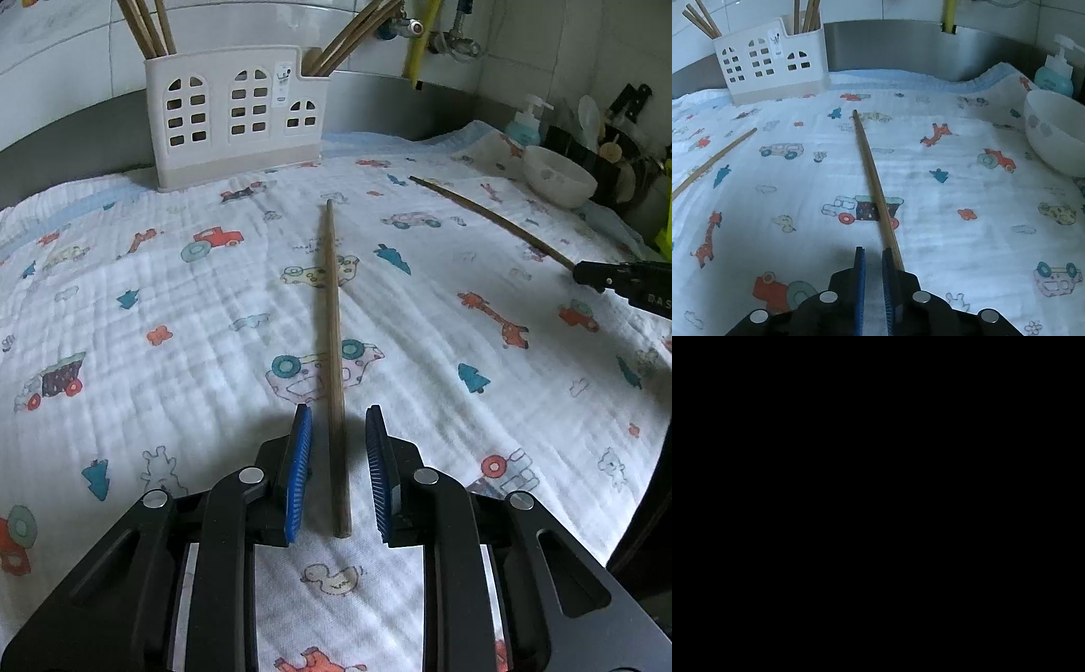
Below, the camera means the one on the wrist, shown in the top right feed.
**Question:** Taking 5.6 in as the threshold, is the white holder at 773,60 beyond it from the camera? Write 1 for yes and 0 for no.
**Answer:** 1

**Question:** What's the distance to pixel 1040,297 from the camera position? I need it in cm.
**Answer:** Roughly 9.9 cm

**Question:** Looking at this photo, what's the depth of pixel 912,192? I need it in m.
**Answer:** Roughly 0.172 m

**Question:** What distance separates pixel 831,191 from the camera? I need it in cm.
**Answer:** Roughly 17.5 cm

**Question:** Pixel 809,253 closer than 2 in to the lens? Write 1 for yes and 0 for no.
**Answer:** 0

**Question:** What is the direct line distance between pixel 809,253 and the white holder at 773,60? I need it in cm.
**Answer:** Roughly 31.0 cm

